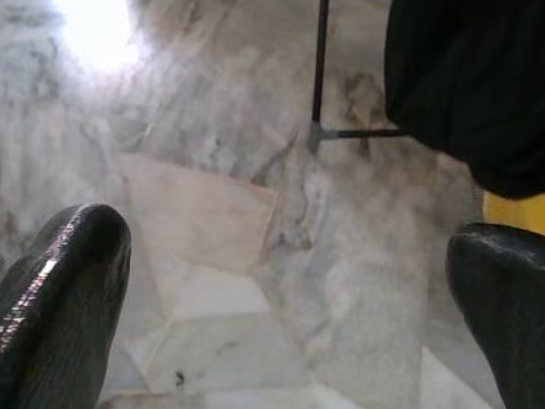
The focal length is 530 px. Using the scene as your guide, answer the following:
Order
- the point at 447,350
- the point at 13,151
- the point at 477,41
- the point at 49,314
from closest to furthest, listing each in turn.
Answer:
the point at 49,314 < the point at 477,41 < the point at 447,350 < the point at 13,151

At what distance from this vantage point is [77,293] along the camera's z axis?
0.241 ft

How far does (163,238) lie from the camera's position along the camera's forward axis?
94.7 cm

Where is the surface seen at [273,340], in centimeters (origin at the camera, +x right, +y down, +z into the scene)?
(0.2, 22.0, 84.7)

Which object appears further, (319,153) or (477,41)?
(319,153)

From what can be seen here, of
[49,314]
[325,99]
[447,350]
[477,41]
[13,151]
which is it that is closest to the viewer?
[49,314]

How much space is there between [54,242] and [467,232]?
73 mm

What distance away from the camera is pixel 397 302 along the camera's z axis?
2.985 feet

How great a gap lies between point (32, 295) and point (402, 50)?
1.877 feet

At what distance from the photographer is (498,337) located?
0.086 m

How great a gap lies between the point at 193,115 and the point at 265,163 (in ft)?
0.691

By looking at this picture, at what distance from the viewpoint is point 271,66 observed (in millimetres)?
1291

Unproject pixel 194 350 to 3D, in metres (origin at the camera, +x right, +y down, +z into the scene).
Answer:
(-0.123, 0.231, 0.825)

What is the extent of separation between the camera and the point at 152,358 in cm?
80.9

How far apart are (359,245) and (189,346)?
363 millimetres

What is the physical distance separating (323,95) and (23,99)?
2.218 feet

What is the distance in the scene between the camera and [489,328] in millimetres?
89

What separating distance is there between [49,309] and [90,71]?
1265mm

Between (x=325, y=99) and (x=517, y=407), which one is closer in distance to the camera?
(x=517, y=407)

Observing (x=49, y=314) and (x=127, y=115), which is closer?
(x=49, y=314)

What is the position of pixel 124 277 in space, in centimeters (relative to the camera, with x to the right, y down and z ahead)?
(-2.8, 1.4, 9.8)

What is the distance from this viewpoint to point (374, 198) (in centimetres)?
105.3

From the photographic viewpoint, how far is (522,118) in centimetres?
56.3
